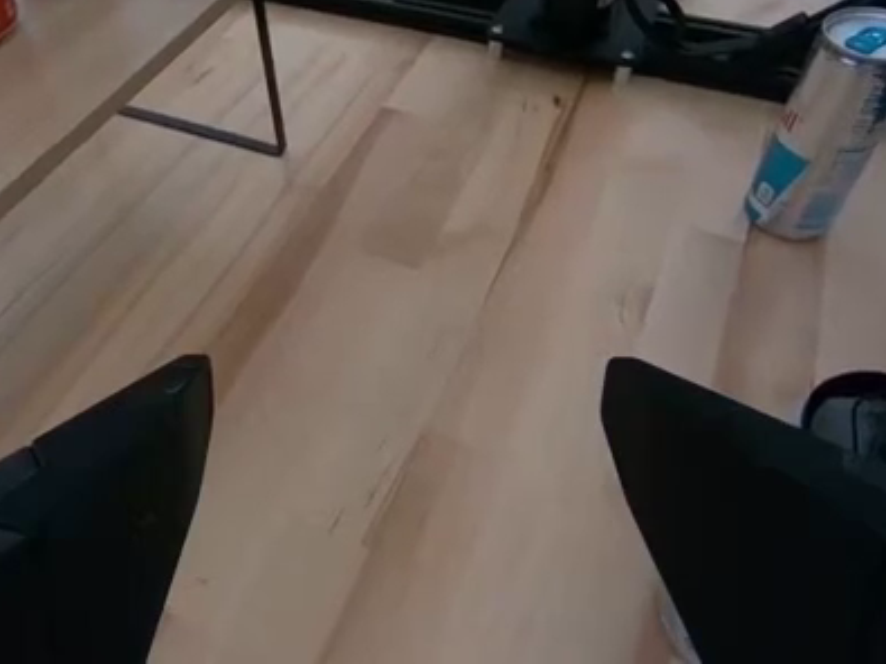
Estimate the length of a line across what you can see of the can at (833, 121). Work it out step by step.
Physical size ≈ 5.1 cm
Edges: (790, 97), (874, 145)
Apparent size = √((874 - 790)² + (145 - 97)²) = 97 px
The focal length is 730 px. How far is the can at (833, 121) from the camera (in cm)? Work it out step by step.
Distance = focal length · physical size / apparent size = 730 · 5.1 / 97 = 38.4 cm
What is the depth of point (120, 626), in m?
0.075
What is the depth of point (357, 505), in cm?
36.7
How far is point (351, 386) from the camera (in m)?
0.414
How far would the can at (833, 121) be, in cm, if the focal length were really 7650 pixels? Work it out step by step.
Distance = focal length · physical size / apparent size = 7650 · 5.1 / 97 = 402.2 cm
